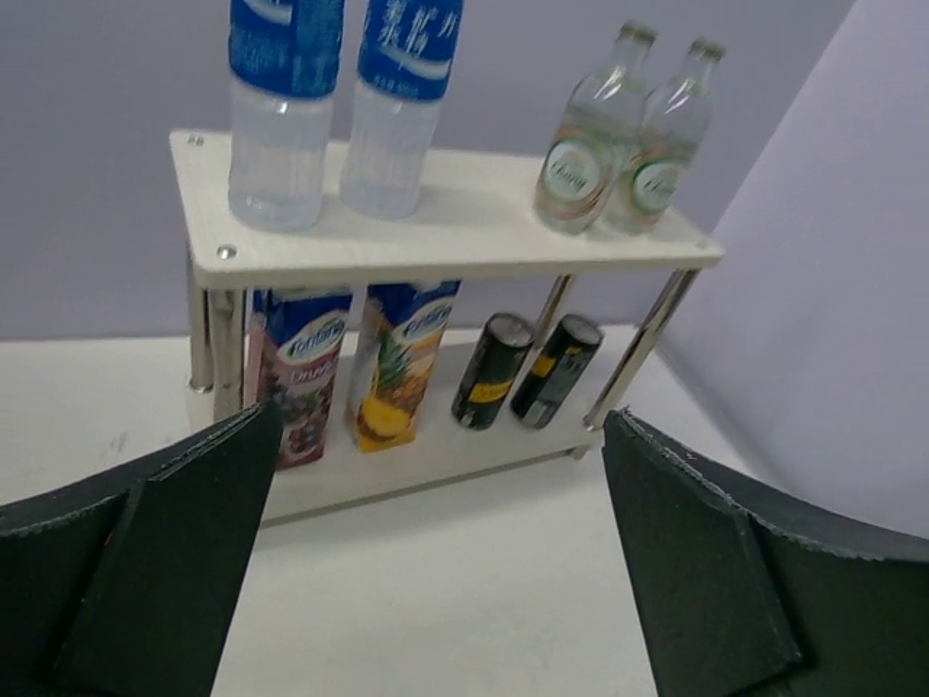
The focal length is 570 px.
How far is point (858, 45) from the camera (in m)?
0.777
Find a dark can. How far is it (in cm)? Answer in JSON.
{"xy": [504, 341], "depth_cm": 60.3}
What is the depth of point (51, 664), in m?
0.071
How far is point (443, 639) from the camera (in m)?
0.564
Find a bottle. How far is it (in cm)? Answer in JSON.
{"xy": [411, 35], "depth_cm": 36.2}
